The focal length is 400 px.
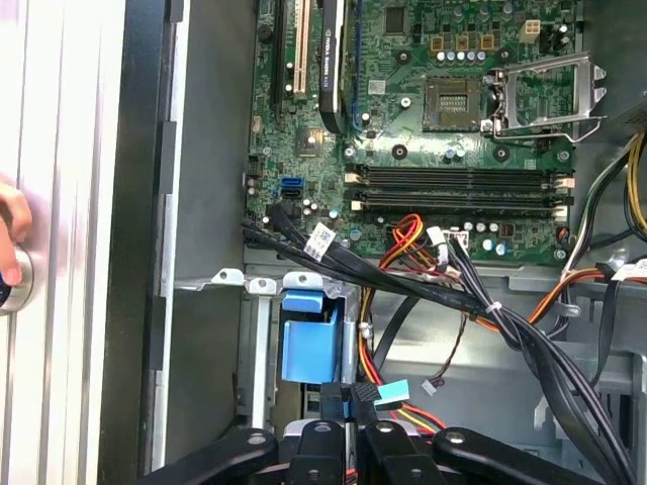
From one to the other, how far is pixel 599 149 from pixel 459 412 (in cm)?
22.7

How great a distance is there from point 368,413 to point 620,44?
0.278 m

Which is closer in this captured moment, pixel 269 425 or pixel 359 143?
pixel 269 425

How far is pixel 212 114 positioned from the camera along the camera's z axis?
0.795 ft

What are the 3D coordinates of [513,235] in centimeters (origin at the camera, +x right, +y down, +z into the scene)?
(14.1, -0.8, 29.2)

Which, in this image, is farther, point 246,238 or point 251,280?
point 246,238

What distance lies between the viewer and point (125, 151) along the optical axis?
0.170 m

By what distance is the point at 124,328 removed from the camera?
168 millimetres

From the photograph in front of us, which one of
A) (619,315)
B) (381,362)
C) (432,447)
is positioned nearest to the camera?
(432,447)

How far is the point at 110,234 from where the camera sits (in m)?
0.170

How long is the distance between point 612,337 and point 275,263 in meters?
0.232

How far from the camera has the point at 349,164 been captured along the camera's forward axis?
11.60 inches

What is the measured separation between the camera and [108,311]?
169 millimetres

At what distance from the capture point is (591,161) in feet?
0.974

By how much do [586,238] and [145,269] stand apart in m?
0.286

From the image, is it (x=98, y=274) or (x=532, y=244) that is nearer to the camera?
(x=532, y=244)

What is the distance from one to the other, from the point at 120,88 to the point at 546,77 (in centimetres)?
28.7

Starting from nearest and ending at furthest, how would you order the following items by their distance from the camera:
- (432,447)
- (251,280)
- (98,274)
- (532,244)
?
(432,447), (251,280), (532,244), (98,274)

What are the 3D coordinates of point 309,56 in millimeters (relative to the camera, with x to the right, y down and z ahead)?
(-9, -151, 317)

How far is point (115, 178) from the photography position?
170mm

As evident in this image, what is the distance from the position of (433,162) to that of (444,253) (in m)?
0.092

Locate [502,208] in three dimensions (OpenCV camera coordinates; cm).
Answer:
(12.9, -2.7, 28.3)

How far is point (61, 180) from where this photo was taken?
14.67 inches
